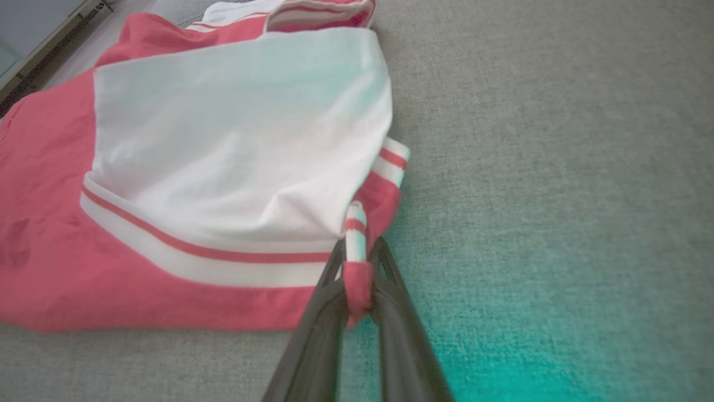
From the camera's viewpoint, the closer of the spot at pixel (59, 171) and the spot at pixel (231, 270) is the spot at pixel (231, 270).
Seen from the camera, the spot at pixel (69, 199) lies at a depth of 154 mm.
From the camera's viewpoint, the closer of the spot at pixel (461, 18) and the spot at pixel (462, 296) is the spot at pixel (462, 296).
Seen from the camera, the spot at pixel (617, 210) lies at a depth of 89 mm.
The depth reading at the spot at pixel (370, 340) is 93 mm.
